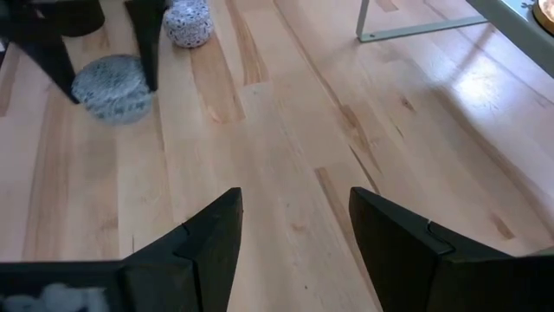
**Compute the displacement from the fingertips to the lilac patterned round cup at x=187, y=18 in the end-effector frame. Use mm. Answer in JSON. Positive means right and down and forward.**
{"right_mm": -117, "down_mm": -90, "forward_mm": 276}

